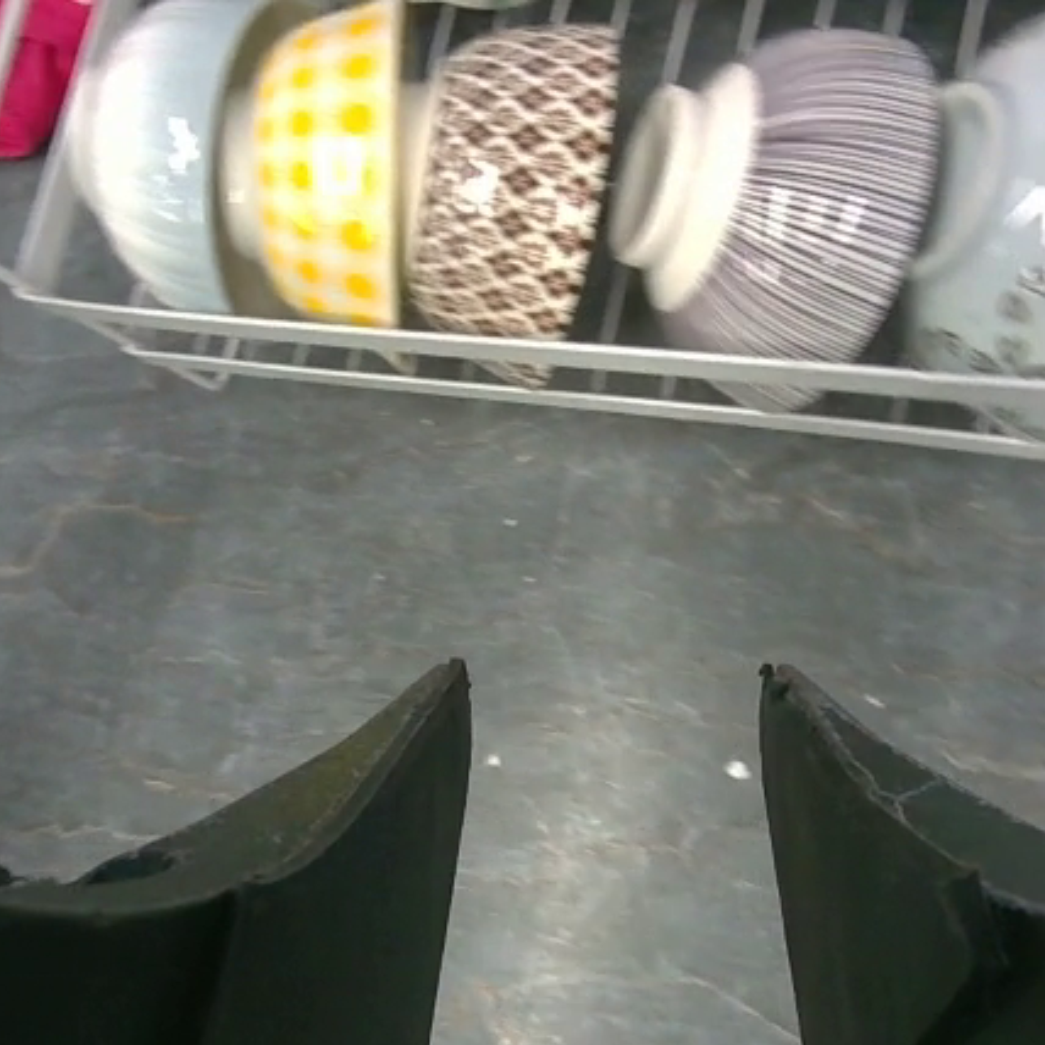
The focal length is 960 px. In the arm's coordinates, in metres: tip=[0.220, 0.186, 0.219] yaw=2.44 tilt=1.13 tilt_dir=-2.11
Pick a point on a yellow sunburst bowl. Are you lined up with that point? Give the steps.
Yellow sunburst bowl: pixel (308, 145)
Where the gripper would land if lowered straight down: (802, 753)
Offset right in the image ≈ -0.116 m
Offset up in the image ≈ 0.169 m
Image right, in the arm's axes = (cos(yaw), sin(yaw)) = (cos(2.44), sin(2.44)) = (-0.764, 0.645)
Image up, in the arm's axes = (-sin(yaw), cos(yaw)) = (-0.645, -0.764)
Move = offset right × image right + offset up × image up = -0.116 × (-0.764, 0.645) + 0.169 × (-0.645, -0.764) = (-0.020, -0.204) m
New position = tip + move = (0.220, 0.186) + (-0.020, -0.204) = (0.200, -0.018) m
Distance to move = √((-0.020)² + (-0.204)²) = 0.205 m
Lined up (within 0.02 m)? 0.205 ≥ 0.02, so no
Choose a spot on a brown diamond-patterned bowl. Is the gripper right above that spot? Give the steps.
Brown diamond-patterned bowl: pixel (509, 135)
Where the gripper would land if lowered straight down: (802, 753)
Offset right in the image ≈ -0.054 m
Offset up in the image ≈ 0.164 m
Image right, in the arm's axes = (cos(yaw), sin(yaw)) = (cos(2.44), sin(2.44)) = (-0.764, 0.645)
Image up, in the arm's axes = (-sin(yaw), cos(yaw)) = (-0.645, -0.764)
Move = offset right × image right + offset up × image up = -0.054 × (-0.764, 0.645) + 0.164 × (-0.645, -0.764) = (-0.065, -0.160) m
New position = tip + move = (0.220, 0.186) + (-0.065, -0.160) = (0.155, 0.026) m
Distance to move = √((-0.065)² + (-0.160)²) = 0.173 m
Lined up (within 0.02 m)? 0.173 ≥ 0.02, so no
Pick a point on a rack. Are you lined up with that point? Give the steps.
Rack: pixel (904, 391)
Where the gripper would land if lowered straight down: (802, 753)
Offset right in the image ≈ 0.044 m
Offset up in the image ≈ 0.090 m
Image right, in the arm's axes = (cos(yaw), sin(yaw)) = (cos(2.44), sin(2.44)) = (-0.764, 0.645)
Image up, in the arm's axes = (-sin(yaw), cos(yaw)) = (-0.645, -0.764)
Move = offset right × image right + offset up × image up = 0.044 × (-0.764, 0.645) + 0.090 × (-0.645, -0.764) = (-0.092, -0.040) m
New position = tip + move = (0.220, 0.186) + (-0.092, -0.040) = (0.128, 0.146) m
Distance to move = √((-0.092)² + (-0.040)²) = 0.100 m
Lined up (within 0.02 m)? 0.100 ≥ 0.02, so no
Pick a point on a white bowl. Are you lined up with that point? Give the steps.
White bowl: pixel (145, 128)
Where the gripper would land if lowered straight down: (802, 753)
Offset right in the image ≈ -0.167 m
Offset up in the image ≈ 0.181 m
Image right, in the arm's axes = (cos(yaw), sin(yaw)) = (cos(2.44), sin(2.44)) = (-0.764, 0.645)
Image up, in the arm's axes = (-sin(yaw), cos(yaw)) = (-0.645, -0.764)
Move = offset right × image right + offset up × image up = -0.167 × (-0.764, 0.645) + 0.181 × (-0.645, -0.764) = (0.011, -0.246) m
New position = tip + move = (0.220, 0.186) + (0.011, -0.246) = (0.231, -0.060) m
Distance to move = √(0.011² + (-0.246)²) = 0.246 m
Lined up (within 0.02 m)? 0.246 ≥ 0.02, so no
